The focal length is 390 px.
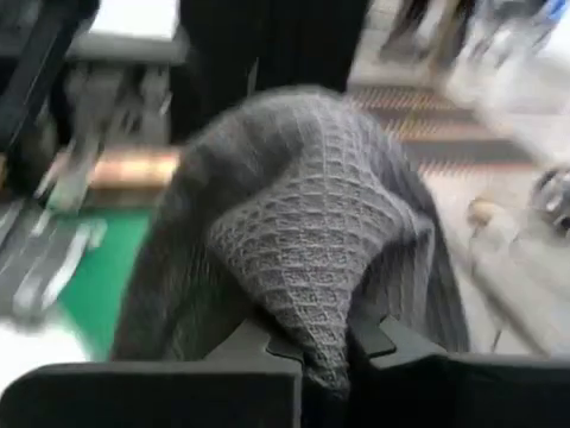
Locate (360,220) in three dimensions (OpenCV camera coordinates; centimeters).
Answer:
(1.6, 0.1, 8.5)

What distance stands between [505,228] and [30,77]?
7.916ft

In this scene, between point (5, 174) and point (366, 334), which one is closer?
point (366, 334)

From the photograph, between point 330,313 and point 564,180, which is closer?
point 330,313

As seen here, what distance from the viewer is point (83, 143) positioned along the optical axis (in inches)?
29.41

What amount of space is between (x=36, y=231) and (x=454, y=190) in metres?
2.439

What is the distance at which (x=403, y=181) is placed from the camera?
0.351ft

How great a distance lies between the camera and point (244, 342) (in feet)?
0.207

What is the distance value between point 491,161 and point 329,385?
3.230 meters

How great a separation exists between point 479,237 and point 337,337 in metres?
2.353

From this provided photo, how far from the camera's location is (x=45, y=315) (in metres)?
0.456

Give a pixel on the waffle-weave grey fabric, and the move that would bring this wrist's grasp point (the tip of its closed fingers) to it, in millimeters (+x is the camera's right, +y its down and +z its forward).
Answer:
[315, 257], offset (0, -10, -31)

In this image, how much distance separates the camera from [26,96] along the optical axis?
1.758ft

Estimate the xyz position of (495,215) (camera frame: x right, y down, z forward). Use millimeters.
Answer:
(1275, 11, 2371)

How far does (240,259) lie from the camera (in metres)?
0.082

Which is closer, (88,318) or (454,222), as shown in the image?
(88,318)

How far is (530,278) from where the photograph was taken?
1978 mm

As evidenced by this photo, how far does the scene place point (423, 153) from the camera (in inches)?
109.77
